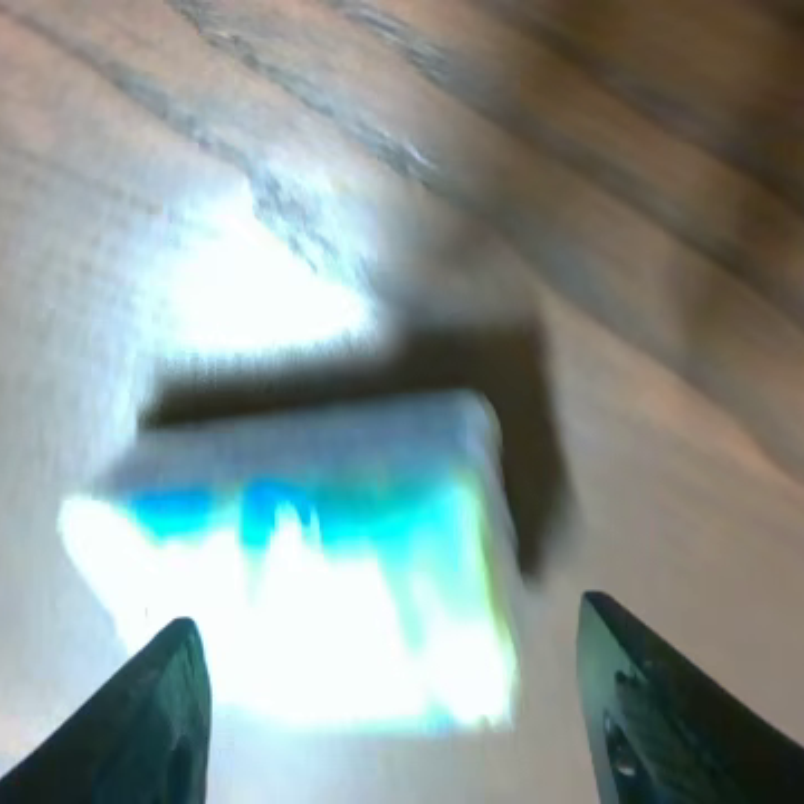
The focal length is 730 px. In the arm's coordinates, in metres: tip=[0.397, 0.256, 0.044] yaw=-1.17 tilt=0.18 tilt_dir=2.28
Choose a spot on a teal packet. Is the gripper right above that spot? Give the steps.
Teal packet: at (304, 528)
Where the gripper would land: (394, 555)
Offset right in the image ~ -0.014 m
Offset up in the image ~ 0.003 m
Image right, in the arm's axes = (cos(yaw), sin(yaw)) = (cos(-1.17), sin(-1.17)) = (0.390, -0.921)
Image up, in the arm's axes = (-sin(yaw), cos(yaw)) = (0.921, 0.390)
Move = offset right * image right + offset up * image up = -0.014 * (0.390, -0.921) + 0.003 * (0.921, 0.390) = (-0.003, 0.014) m
New position = tip + move = (0.397, 0.256) + (-0.003, 0.014) = (0.394, 0.270) m
Length of the move = sqrt((-0.003)**2 + 0.014**2) = 0.014 m
Lined up (within 0.02 m)? 0.014 < 0.02, so yes
